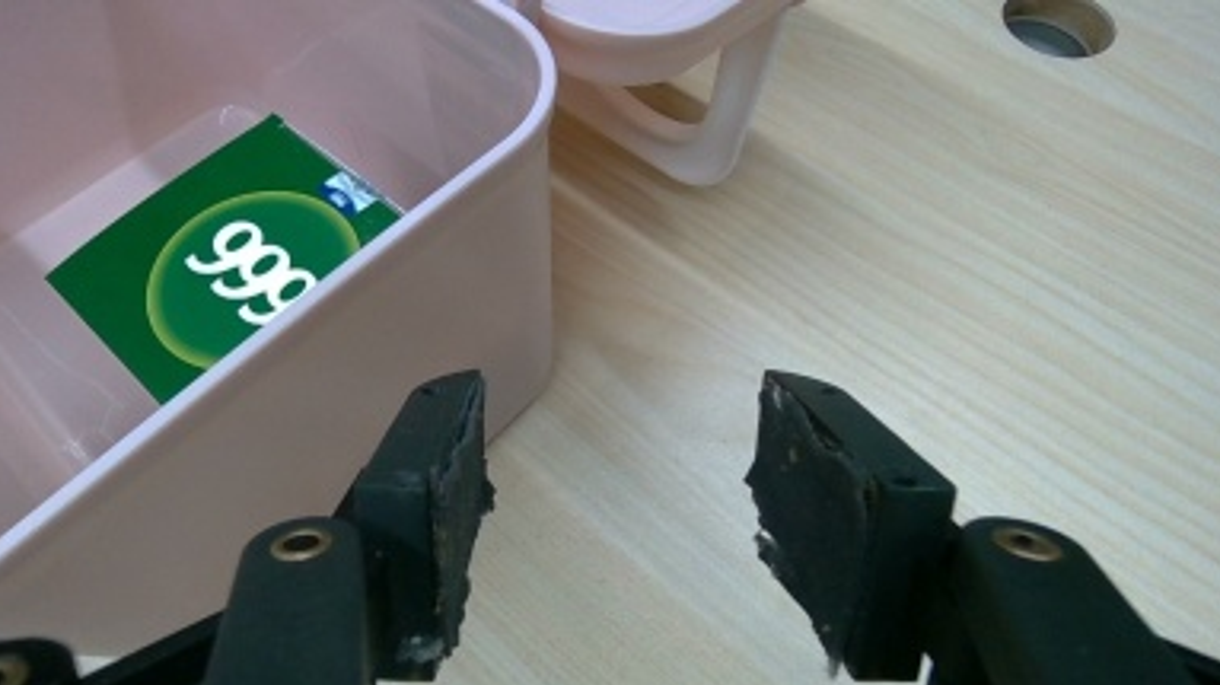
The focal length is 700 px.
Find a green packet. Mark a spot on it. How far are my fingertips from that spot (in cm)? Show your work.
Where the fingertips would meet: pixel (617, 422), depth ~ 11.2 cm
Green packet: pixel (218, 250), depth ~ 17.7 cm
Ahead = object depth - fingertip depth = 17.7 - 11.2 = 6.5 cm
Right of the fingertips ~ -9.7 cm
Down from the fingertips ~ -4.0 cm
Total distance = sqrt(ahead**2 + right**2 + down**2) = sqrt(6.5**2 + (-9.7)**2 + (-4.0)**2) = 12.3 cm
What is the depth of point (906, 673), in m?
0.077
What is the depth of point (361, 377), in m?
0.140
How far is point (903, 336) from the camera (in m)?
0.250
